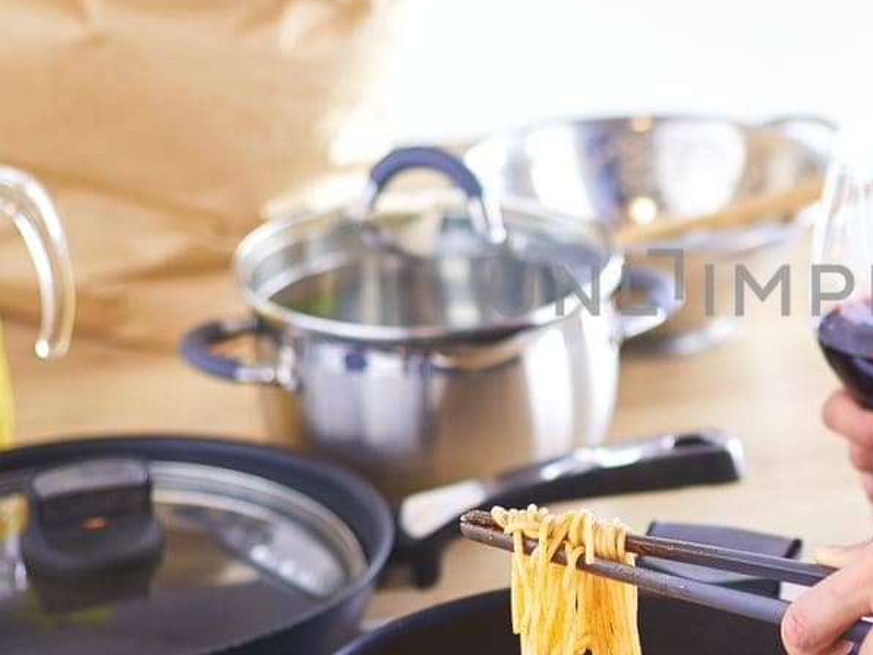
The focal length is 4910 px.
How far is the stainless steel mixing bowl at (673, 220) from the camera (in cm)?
270.1
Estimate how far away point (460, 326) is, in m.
2.339
